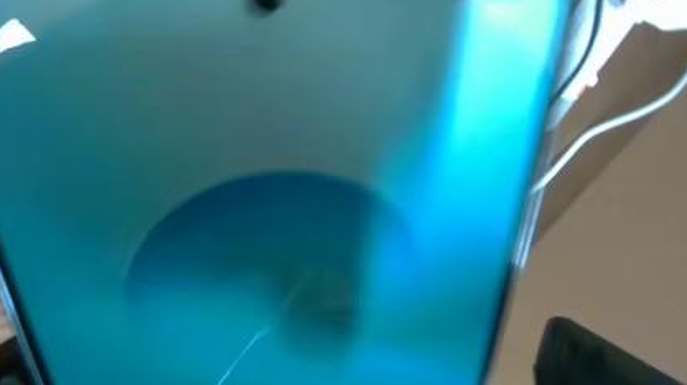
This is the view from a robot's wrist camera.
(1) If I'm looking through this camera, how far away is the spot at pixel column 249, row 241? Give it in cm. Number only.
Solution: 6.7
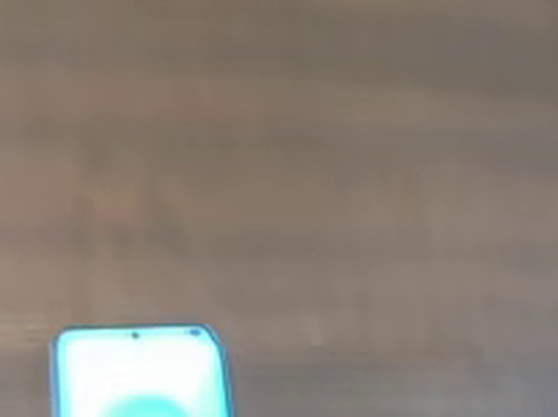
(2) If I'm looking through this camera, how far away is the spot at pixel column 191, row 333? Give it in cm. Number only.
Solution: 38.9
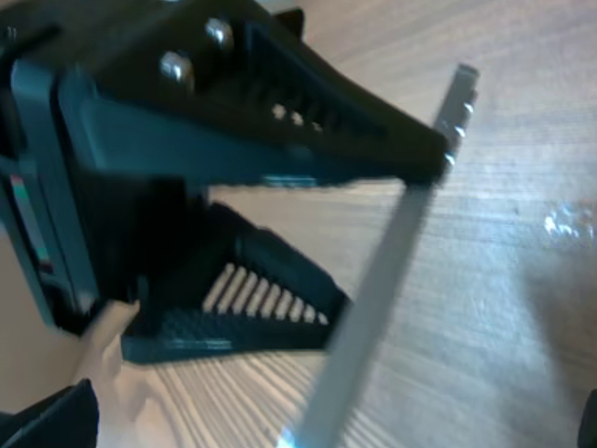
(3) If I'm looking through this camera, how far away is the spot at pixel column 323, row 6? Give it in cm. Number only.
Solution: 56.4
